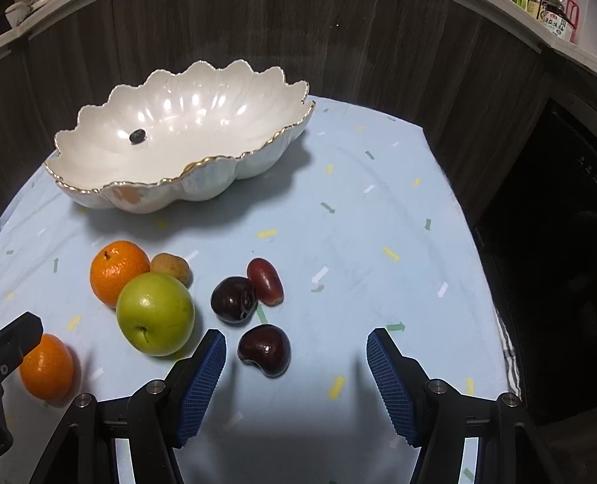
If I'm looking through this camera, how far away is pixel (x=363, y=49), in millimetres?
422 mm
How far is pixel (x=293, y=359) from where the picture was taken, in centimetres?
14.7 cm
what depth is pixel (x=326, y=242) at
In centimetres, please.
20.6 cm
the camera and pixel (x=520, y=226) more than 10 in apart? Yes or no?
Yes
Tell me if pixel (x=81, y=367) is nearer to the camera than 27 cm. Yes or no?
Yes
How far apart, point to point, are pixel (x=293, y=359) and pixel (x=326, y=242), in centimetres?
9.3 cm
